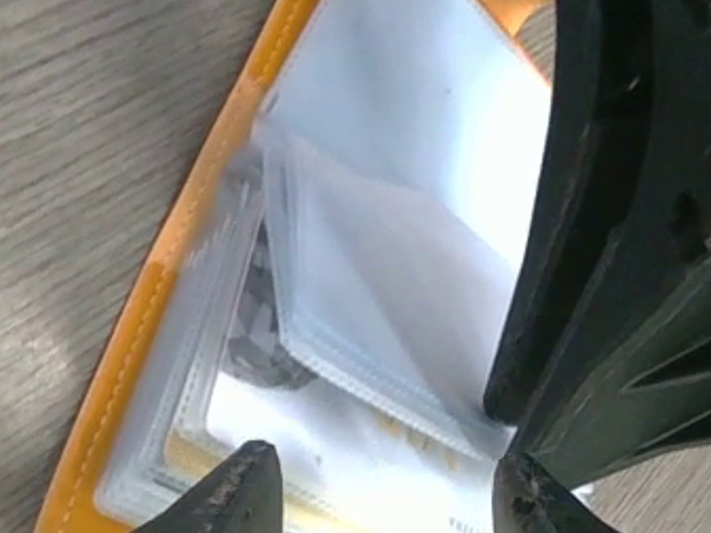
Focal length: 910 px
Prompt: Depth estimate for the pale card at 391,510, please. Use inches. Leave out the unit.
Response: 7.0

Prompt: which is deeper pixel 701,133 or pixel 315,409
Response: pixel 315,409

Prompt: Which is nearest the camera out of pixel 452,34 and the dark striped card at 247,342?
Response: dark striped card at 247,342

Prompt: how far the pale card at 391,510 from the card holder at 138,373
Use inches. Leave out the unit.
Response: 2.2

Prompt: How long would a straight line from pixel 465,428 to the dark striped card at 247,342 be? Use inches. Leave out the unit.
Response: 1.8

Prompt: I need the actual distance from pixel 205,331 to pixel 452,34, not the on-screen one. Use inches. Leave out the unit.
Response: 3.7

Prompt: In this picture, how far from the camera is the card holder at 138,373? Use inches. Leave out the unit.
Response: 6.6

